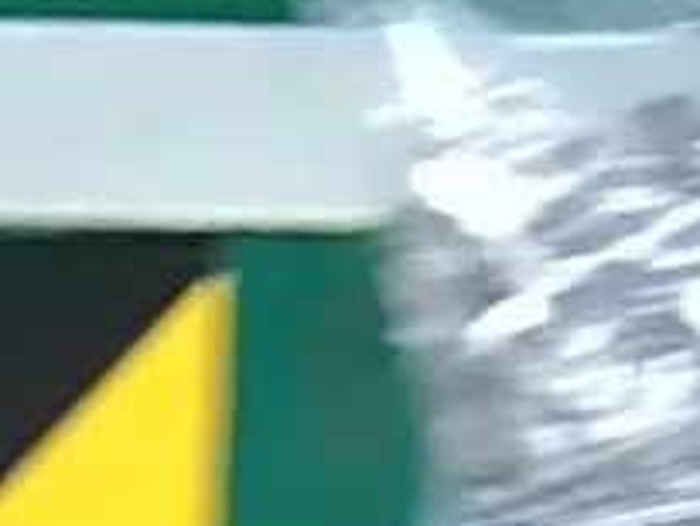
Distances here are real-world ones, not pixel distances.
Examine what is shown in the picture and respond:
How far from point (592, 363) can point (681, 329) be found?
0.049 ft

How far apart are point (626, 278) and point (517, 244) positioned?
0.017 m

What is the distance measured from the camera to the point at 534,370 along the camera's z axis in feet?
1.034

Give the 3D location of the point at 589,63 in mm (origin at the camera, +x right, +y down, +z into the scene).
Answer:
(39, -32, 350)

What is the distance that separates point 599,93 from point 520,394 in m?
0.060

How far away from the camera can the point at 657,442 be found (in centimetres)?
31.0

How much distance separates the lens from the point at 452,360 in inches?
12.40

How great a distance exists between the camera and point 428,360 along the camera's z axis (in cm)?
31.5

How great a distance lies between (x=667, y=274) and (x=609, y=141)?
2.8 cm

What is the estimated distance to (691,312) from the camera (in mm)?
322

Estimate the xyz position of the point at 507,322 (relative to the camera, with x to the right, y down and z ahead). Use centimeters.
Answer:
(2.3, 0.9, 31.9)

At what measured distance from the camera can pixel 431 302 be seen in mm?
320

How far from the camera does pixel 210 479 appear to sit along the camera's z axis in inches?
12.31

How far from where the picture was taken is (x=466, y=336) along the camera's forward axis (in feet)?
1.039

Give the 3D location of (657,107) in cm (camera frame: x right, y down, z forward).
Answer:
(4.9, -2.5, 34.7)

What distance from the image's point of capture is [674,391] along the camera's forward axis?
0.315 metres
